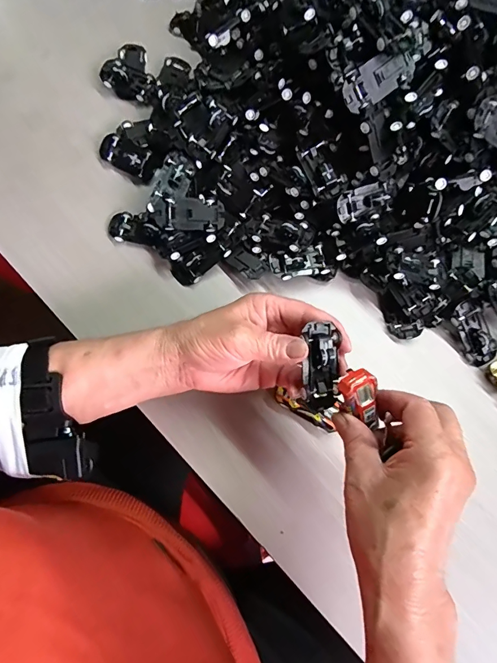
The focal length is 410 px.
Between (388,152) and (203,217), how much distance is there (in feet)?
0.58

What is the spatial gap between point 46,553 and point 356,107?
379 millimetres

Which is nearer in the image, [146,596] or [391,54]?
[146,596]

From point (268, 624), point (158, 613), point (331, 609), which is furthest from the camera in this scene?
point (268, 624)

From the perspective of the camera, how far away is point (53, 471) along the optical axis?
12.15 inches

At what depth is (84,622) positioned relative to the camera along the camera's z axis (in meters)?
0.20

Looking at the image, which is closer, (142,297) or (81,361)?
(81,361)

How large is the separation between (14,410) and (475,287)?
16.14 inches

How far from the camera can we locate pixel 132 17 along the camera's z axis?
0.50 meters

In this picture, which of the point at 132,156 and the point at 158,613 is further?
the point at 132,156

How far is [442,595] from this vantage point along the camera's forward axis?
0.743 feet

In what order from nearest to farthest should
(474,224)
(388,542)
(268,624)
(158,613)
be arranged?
(388,542), (158,613), (474,224), (268,624)

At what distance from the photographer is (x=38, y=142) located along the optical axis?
444mm

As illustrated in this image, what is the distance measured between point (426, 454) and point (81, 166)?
1.393ft

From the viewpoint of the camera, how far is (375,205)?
0.38m

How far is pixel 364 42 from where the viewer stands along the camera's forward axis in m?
0.33

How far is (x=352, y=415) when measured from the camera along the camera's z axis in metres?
0.28

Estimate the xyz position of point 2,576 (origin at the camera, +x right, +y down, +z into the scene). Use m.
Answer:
(-0.113, 0.112, 0.186)

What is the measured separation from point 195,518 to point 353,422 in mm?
359

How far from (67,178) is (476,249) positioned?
425 millimetres

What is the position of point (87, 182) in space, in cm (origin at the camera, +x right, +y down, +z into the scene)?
(-17.0, -15.8, 43.0)

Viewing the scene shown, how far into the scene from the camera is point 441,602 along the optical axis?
224 millimetres

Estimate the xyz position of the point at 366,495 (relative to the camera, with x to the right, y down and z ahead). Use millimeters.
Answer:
(70, 97, 239)
